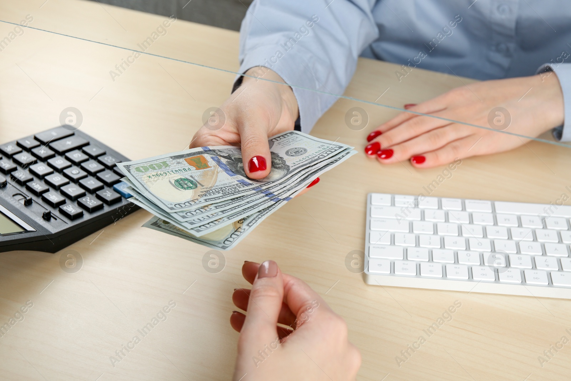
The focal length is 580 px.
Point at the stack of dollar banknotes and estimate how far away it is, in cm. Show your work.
Pixel: (225, 187)
Edges: (134, 202), (355, 151)
Apparent size = √((355 − 134)² + (202 − 151)²) = 227 px
Physical size ≈ 14.6 cm
Depth = focal length × physical size / apparent size = 580 × 14.6 / 227 = 37.3 cm
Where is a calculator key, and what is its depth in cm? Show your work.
Pixel: (68, 144)
Edges: (50, 147), (88, 141)
Apparent size = √((88 − 50)² + (147 − 141)²) = 38 px
Physical size ≈ 2.6 cm
Depth = focal length × physical size / apparent size = 580 × 2.6 / 38 = 39.7 cm
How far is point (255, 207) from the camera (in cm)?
35.9
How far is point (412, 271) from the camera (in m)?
0.356
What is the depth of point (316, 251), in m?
0.372
